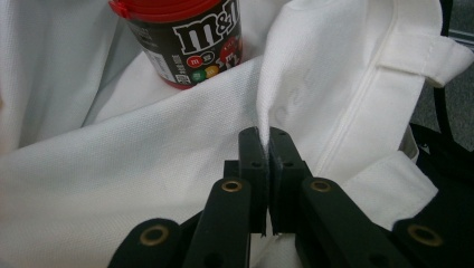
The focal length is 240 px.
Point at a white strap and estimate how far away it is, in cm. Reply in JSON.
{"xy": [428, 56], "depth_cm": 12.0}
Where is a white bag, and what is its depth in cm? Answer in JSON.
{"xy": [326, 80], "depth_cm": 11.5}
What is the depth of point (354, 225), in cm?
5.6
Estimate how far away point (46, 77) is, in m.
0.14
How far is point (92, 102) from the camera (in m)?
0.15
